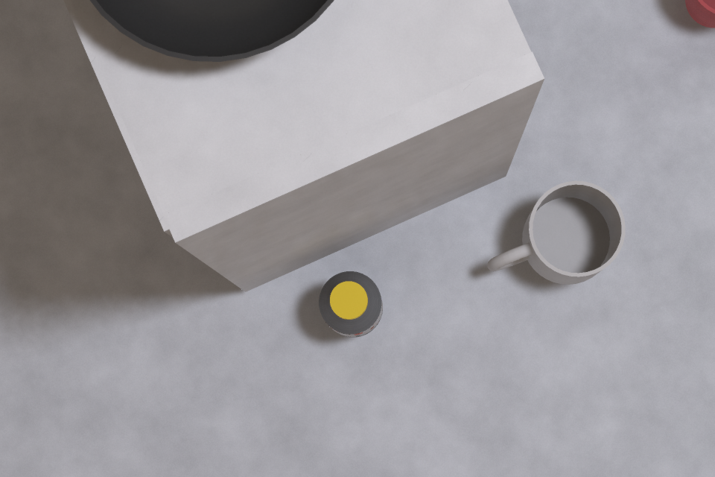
Q: How far is pixel 114,97 from me, looking through this camera, in m? Number only.
A: 1.19
Q: Depth of the mug at 569,234 from the viewer, in m? Number only.
A: 1.66
Q: Camera distance of the bottle at 351,304, in m? Number only.
A: 1.55
Q: what is distance of pixel 42,106 to the camera
Give it in m. Number only.
A: 1.69
Q: What distance separates pixel 349,335 from the camera, in m? Number only.
A: 1.61
